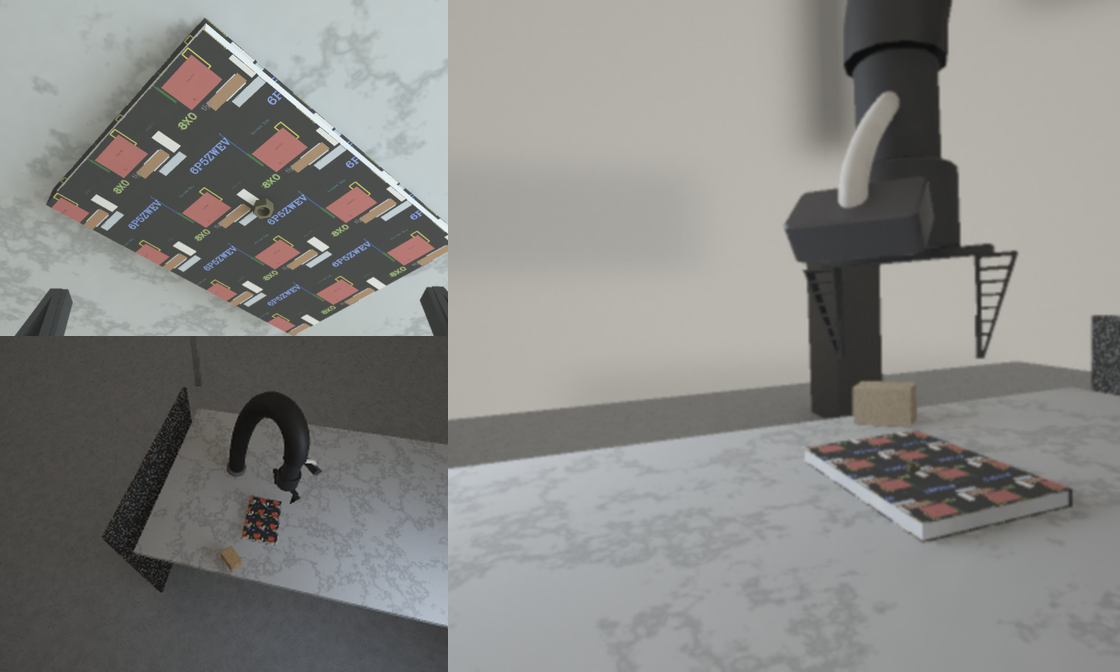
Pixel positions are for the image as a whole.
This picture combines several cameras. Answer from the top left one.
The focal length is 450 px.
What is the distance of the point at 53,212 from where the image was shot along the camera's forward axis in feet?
0.88

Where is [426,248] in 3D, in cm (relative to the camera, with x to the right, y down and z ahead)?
(11.8, 4.7, 26.4)

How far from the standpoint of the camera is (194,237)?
260mm

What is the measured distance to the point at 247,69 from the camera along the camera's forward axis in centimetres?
19.2

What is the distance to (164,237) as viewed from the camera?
26.0cm

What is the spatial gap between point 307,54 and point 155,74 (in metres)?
0.07

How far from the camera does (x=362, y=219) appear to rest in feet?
0.82

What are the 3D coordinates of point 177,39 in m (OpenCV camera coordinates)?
(-0.020, -0.057, 0.198)

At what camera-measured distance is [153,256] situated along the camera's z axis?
0.27 metres

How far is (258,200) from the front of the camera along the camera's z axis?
0.784 feet

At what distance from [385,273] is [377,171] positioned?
0.255 ft

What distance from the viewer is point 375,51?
7.90 inches

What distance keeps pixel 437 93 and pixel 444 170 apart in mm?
51

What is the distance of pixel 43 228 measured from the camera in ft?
0.91

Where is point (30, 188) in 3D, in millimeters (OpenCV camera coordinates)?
(-109, 11, 256)

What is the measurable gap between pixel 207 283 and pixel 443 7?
200mm
